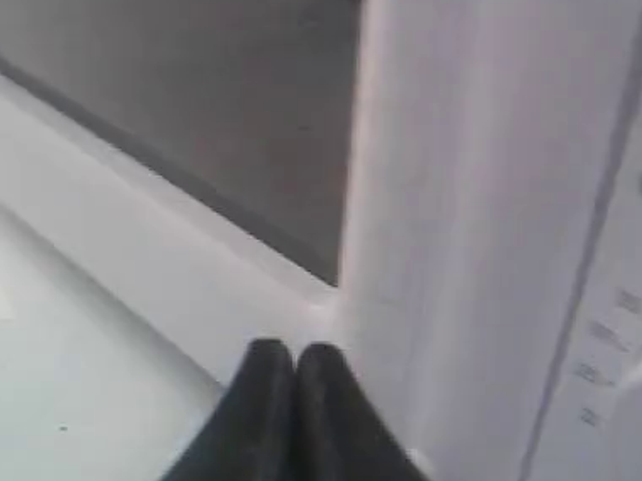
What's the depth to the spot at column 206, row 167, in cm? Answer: 25.3 centimeters
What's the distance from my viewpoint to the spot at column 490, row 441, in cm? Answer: 18.7 centimeters
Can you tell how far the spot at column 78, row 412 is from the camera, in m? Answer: 0.285 meters
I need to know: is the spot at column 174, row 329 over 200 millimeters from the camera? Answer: Yes
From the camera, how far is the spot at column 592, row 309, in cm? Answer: 15.5 centimeters
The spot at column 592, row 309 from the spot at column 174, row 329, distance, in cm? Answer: 16.4 centimeters
